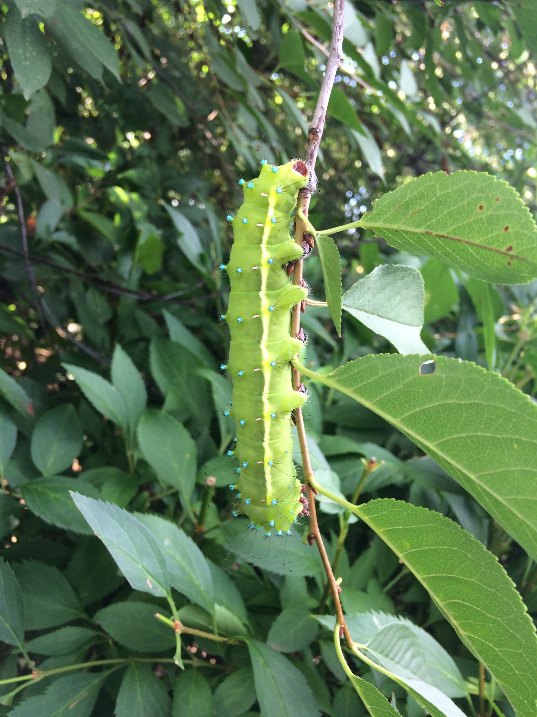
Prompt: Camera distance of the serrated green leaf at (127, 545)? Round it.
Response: 19 cm

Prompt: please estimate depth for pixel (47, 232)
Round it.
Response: 35 cm

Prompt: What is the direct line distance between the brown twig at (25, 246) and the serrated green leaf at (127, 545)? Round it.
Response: 20 cm

